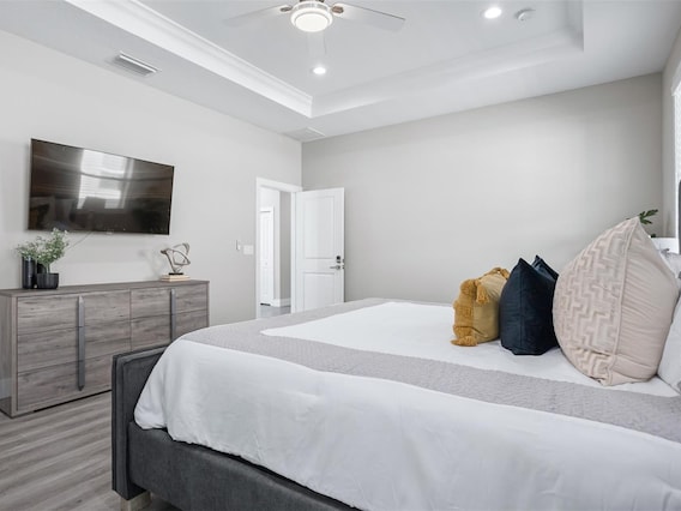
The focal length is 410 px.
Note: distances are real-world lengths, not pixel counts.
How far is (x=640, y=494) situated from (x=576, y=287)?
2.13ft

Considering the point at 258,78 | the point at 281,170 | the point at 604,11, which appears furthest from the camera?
the point at 281,170

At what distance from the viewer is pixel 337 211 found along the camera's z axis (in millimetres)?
5585

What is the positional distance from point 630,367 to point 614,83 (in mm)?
3960

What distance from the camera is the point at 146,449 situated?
4.98 ft

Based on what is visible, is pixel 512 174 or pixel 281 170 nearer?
pixel 512 174

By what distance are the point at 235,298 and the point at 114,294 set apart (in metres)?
1.89

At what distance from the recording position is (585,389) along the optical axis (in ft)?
3.56

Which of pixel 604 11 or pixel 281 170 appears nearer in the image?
pixel 604 11

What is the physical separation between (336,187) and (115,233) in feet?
9.75

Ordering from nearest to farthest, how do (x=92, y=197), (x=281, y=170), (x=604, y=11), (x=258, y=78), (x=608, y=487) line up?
(x=608, y=487) < (x=604, y=11) < (x=92, y=197) < (x=258, y=78) < (x=281, y=170)

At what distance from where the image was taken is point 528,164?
4.44m

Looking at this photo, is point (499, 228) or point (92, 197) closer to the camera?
point (92, 197)

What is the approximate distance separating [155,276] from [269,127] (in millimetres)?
2454

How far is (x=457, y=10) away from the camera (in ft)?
10.3

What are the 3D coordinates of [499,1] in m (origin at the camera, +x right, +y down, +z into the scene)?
(1.17, -1.88, 3.06)

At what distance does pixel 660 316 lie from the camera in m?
1.15

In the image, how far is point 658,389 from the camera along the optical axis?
107 centimetres

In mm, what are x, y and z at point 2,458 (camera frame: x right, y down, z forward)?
(-1782, 1072, 2072)

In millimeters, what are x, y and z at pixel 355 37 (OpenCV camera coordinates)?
(124, -1864, 3482)

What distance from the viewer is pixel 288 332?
1796 mm

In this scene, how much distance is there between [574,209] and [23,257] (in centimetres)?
493

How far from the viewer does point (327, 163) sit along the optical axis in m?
5.81
